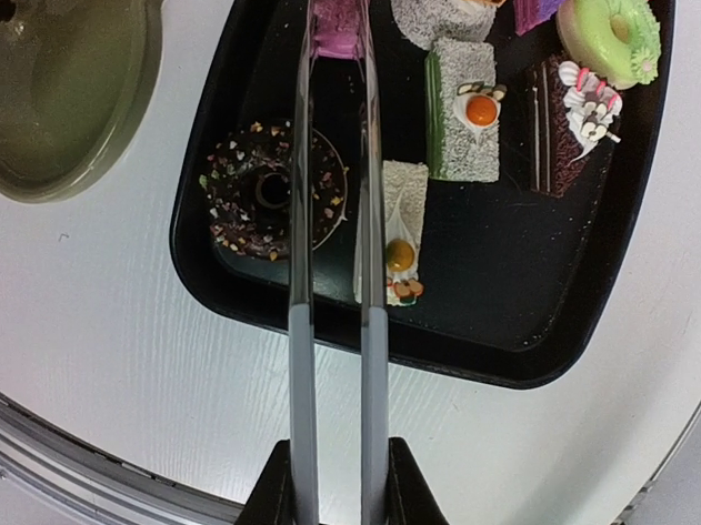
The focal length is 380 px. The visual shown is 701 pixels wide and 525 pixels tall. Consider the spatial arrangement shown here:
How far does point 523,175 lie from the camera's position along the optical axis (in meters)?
0.194

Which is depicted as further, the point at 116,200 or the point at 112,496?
the point at 112,496

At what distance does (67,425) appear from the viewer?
0.233 metres

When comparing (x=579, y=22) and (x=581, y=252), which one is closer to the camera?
(x=579, y=22)

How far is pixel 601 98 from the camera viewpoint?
15.0cm

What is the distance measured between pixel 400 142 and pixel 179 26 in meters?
0.141

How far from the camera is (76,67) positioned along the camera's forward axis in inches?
6.57

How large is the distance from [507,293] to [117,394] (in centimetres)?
26.7

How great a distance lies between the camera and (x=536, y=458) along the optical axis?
24.4 centimetres

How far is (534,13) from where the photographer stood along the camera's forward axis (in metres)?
0.149

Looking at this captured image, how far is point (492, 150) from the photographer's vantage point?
0.515 ft

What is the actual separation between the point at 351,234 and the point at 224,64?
0.107m

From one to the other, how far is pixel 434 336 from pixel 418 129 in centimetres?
11.4

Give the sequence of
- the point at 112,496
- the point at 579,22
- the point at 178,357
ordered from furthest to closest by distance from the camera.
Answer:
the point at 112,496
the point at 178,357
the point at 579,22

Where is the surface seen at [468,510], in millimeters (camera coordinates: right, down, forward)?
(97, 201, 256)

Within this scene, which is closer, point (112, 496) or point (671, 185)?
point (671, 185)

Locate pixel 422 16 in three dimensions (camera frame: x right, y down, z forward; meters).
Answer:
(0.034, -0.116, 0.152)

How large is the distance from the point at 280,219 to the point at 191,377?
0.413 ft

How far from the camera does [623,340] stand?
222 millimetres

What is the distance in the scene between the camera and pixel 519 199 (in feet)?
0.645

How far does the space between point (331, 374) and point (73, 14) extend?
0.915 feet

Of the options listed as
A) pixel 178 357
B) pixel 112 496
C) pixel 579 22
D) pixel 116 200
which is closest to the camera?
pixel 579 22

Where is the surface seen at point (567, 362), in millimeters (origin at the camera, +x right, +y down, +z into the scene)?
(129, 59, 197)
